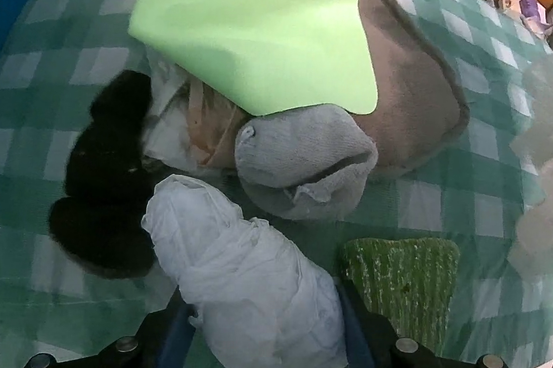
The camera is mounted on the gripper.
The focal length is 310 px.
Q: I'm wondering whether the grey cloth located at x=304, y=163 is less wide than 30 millimeters.
A) No B) Yes
A: A
